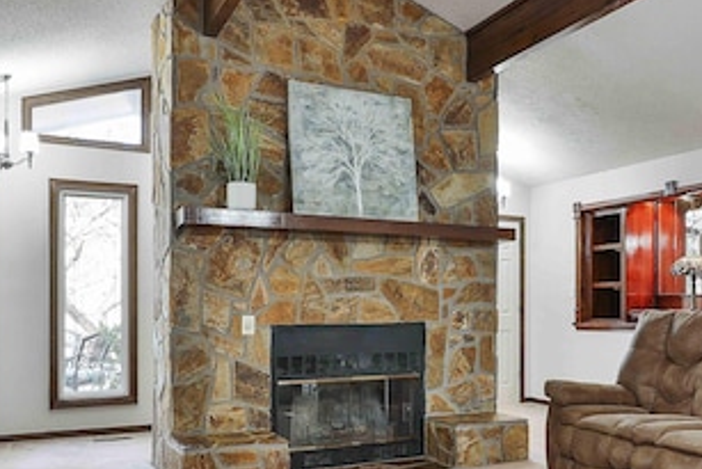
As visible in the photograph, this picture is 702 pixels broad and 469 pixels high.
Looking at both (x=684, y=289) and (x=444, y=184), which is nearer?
(x=444, y=184)

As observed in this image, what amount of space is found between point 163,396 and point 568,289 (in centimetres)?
458

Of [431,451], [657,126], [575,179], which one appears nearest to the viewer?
[431,451]

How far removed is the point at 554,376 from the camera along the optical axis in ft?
25.8

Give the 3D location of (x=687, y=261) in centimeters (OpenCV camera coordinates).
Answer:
(280, 23, 640)

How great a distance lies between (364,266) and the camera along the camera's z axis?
5052 millimetres

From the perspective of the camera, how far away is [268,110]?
5.06 meters

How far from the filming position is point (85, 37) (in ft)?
17.6

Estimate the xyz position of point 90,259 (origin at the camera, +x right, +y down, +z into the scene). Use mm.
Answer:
(-2057, 222, 6512)

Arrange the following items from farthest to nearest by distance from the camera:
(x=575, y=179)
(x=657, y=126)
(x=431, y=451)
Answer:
1. (x=575, y=179)
2. (x=657, y=126)
3. (x=431, y=451)

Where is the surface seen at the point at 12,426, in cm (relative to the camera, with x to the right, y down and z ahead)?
(-255, 147, 610)

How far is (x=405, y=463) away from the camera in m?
4.94

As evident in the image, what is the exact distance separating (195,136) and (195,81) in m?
0.32

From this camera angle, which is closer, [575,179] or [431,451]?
[431,451]

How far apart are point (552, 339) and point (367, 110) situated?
3.95 metres

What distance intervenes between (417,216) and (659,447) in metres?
2.40

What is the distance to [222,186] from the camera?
485cm

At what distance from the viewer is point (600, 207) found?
755 centimetres

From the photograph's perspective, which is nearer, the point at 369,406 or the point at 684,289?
the point at 369,406

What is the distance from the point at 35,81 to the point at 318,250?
8.65 feet

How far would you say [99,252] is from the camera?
6.55 metres

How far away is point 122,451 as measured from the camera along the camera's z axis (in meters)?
5.58

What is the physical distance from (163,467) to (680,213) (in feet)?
16.4
